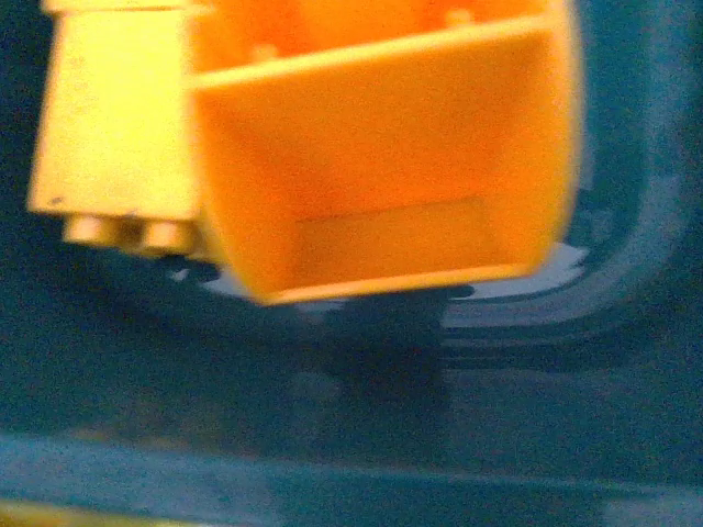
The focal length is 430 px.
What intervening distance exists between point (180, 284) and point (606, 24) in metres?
0.112

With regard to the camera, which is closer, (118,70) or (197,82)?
(197,82)

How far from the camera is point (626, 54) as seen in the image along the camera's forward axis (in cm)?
9.5

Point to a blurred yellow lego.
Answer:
(374, 165)

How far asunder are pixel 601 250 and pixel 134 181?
9.2 centimetres

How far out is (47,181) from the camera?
2.95 inches

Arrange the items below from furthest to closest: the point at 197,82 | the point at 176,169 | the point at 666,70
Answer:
the point at 666,70 → the point at 176,169 → the point at 197,82

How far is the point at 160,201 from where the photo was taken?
72 mm

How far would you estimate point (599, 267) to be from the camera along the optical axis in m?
0.090

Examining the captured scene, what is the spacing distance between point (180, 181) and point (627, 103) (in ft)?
0.310

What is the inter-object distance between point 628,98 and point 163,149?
0.318ft

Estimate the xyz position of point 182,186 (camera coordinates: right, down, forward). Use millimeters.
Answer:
(-27, -13, 71)

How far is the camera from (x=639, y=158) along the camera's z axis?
9.1cm

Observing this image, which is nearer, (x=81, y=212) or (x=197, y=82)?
(x=197, y=82)

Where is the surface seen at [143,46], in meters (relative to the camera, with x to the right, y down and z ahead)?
(-0.035, -0.038, 0.075)

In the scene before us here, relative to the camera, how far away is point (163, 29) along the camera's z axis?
0.075 metres

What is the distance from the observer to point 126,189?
0.073 metres

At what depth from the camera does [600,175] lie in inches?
3.65
